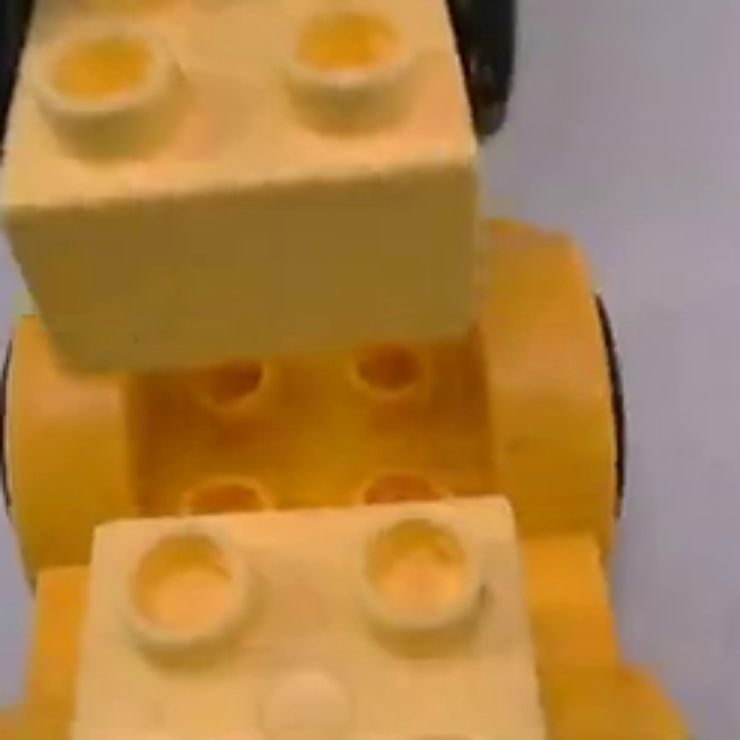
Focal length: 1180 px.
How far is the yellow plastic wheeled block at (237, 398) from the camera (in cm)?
10.7
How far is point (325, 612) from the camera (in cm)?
8.2
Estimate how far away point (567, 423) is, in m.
0.11
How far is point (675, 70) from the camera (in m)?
0.18
